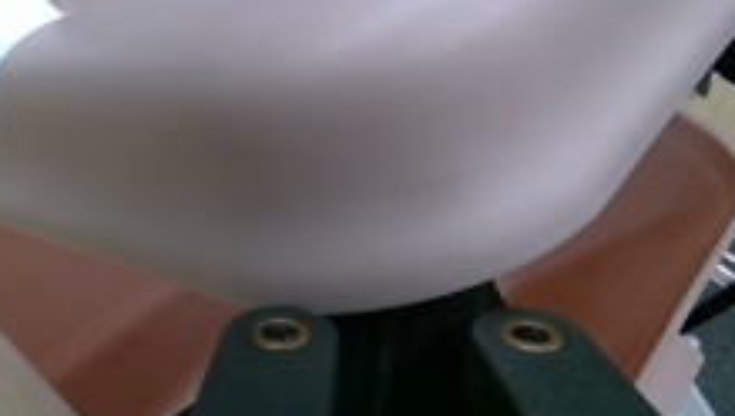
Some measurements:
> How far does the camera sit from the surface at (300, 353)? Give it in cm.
7.0 cm.
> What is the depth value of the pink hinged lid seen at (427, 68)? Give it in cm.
7.5 cm.
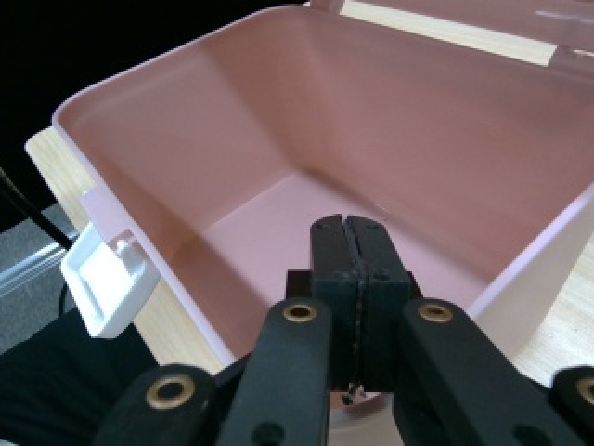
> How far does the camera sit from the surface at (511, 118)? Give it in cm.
17.4 cm.
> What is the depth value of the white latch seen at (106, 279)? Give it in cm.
14.2 cm.
